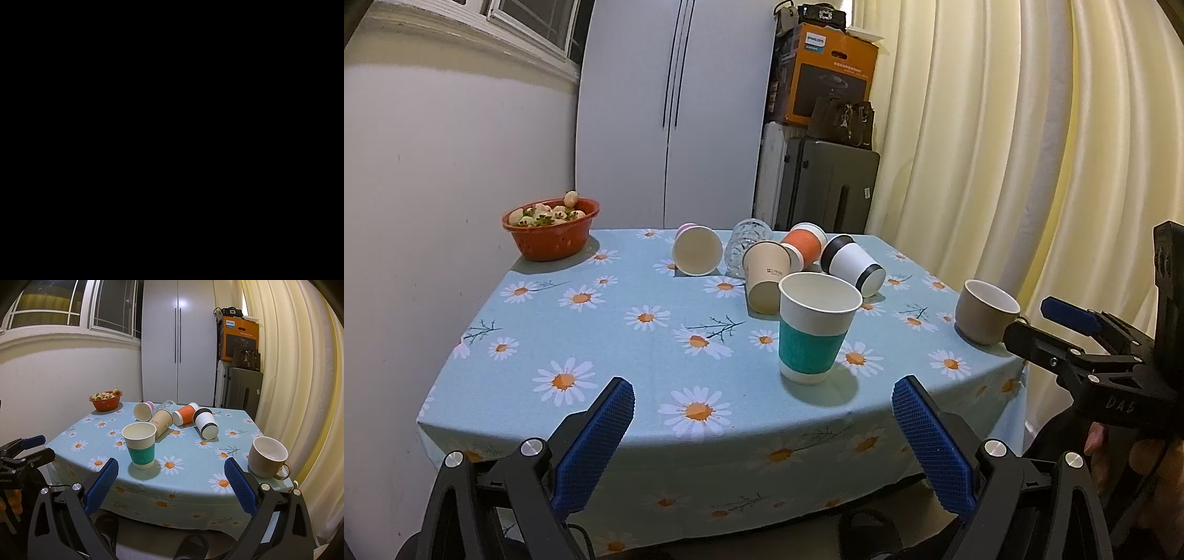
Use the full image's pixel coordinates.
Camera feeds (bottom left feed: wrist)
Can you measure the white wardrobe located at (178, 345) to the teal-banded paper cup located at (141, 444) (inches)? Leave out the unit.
64.2
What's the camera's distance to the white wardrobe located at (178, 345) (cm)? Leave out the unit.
149.0
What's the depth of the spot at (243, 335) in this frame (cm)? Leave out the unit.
103.6
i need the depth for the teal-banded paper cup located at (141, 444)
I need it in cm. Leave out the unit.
25.1
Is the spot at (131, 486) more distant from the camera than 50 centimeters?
No
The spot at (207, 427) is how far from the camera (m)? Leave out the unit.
0.377
